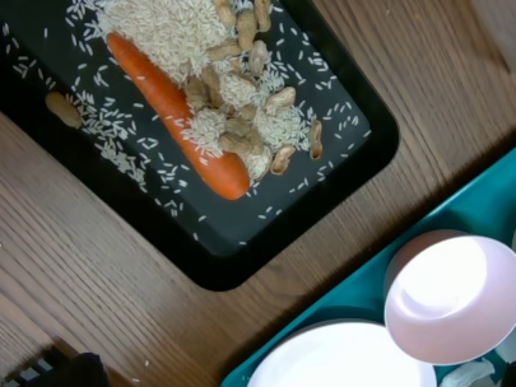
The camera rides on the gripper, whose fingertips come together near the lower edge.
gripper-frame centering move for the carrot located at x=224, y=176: left by 5.6cm, then down by 2.2cm
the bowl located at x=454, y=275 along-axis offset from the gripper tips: 24.6cm
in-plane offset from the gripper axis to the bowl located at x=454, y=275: right by 13.5cm, then down by 12.8cm
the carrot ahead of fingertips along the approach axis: 20.9cm
